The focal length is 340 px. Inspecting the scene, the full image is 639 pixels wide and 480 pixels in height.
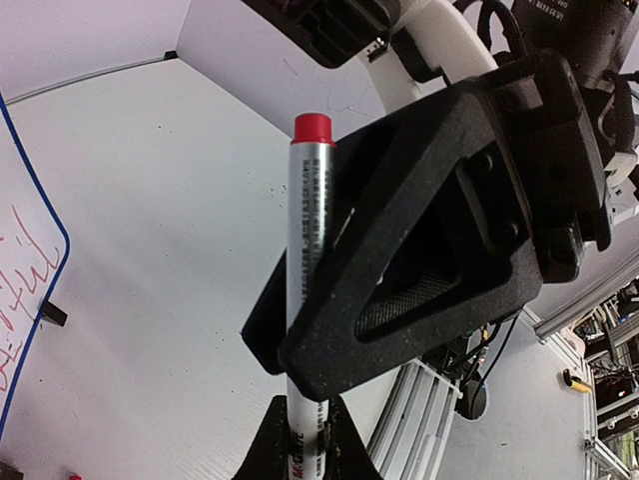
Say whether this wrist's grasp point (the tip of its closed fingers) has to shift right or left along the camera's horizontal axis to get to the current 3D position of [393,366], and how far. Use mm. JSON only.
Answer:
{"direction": "right", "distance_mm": 18}

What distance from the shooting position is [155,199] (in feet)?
1.323

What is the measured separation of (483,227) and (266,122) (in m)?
0.608

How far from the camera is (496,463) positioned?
1.177 ft

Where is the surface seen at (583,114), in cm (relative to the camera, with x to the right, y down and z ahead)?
(7.6, -3.3, 7.0)

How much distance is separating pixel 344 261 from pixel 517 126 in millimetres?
65

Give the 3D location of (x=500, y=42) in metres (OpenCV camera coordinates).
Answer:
(0.312, -0.314, 0.437)

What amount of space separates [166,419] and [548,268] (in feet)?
1.013

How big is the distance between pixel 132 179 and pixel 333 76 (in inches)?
15.29

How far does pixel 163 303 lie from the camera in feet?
1.076

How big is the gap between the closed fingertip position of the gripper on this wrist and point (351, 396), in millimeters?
300

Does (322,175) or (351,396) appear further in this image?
(351,396)

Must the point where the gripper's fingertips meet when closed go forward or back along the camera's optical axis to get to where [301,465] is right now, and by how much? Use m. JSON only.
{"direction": "back", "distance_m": 0.017}

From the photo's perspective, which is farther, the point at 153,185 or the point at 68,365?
the point at 153,185

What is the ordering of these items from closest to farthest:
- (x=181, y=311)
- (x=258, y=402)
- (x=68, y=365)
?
(x=68, y=365) → (x=258, y=402) → (x=181, y=311)

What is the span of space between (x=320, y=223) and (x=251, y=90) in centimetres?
67.2

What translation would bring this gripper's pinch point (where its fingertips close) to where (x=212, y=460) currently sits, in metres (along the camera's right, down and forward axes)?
(-0.089, 0.152, 0.158)

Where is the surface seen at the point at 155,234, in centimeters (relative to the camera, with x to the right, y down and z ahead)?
(-18.4, 0.1, 37.3)

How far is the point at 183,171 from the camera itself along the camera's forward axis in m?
0.456

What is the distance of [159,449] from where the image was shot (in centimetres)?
23.6

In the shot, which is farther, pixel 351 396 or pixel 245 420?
pixel 351 396

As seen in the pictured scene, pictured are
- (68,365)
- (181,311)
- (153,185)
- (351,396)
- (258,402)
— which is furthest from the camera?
(153,185)

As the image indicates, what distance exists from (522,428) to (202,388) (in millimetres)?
502

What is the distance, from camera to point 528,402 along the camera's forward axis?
466 millimetres

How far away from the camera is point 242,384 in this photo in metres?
0.314

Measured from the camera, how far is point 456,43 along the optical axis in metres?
0.096

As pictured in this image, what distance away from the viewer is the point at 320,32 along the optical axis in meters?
0.095
